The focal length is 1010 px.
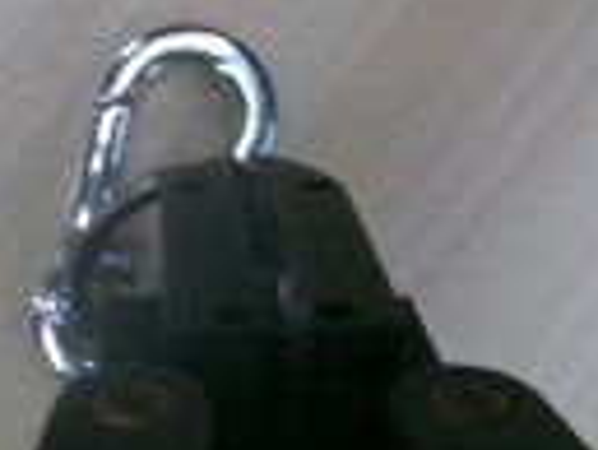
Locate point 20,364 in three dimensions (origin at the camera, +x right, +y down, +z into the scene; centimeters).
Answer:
(-3.7, 1.8, 13.0)

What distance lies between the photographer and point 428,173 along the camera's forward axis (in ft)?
0.47

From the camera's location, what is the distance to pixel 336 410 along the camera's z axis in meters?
0.08

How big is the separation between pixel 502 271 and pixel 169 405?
87 mm

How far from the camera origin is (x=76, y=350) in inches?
5.02

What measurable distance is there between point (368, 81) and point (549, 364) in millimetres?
49

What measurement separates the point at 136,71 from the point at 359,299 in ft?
0.20

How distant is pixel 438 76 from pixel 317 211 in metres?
0.06

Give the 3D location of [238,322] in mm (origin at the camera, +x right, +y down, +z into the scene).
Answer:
(-5, 8, 80)

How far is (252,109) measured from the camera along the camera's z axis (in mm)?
134

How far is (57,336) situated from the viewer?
0.13m

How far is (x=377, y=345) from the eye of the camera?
8.0 centimetres

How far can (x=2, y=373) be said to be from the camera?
0.423 ft

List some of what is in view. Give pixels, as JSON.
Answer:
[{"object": "silver carabiner", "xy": [164, 164]}]

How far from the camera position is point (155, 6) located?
131 mm
